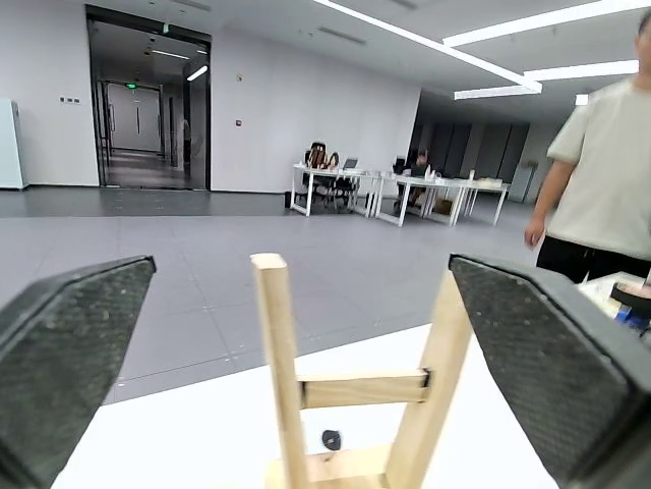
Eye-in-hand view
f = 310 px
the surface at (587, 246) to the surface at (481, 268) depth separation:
1.046m
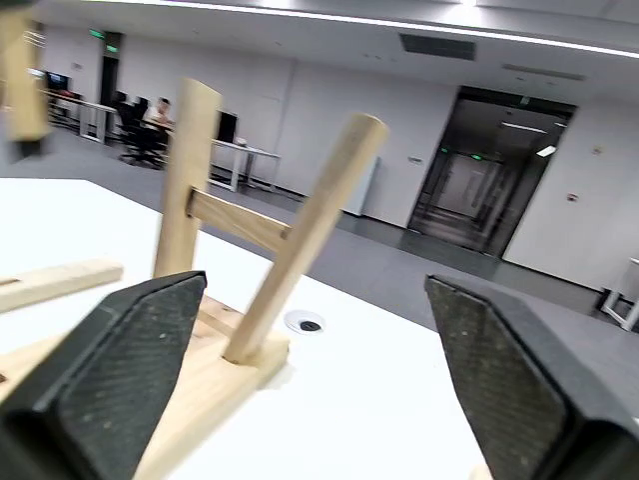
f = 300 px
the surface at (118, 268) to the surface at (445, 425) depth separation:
0.090m
